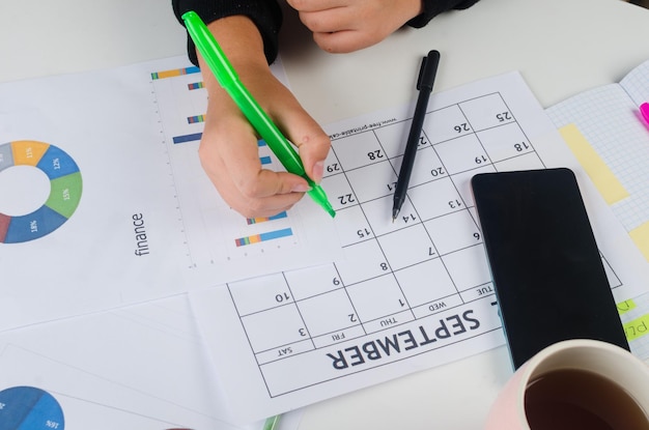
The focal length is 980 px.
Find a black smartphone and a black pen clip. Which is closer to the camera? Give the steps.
Black smartphone: pixel (543, 261), depth ≈ 59.6 cm
Black pen clip: pixel (428, 70), depth ≈ 66.4 cm
Depths: 59.6 < 66.4
Answer: black smartphone
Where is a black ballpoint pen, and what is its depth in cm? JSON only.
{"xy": [415, 129], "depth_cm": 63.9}
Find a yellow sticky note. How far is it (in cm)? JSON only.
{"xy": [593, 165], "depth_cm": 64.3}
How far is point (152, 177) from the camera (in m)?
0.63
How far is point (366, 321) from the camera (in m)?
0.58
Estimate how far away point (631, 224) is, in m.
0.62
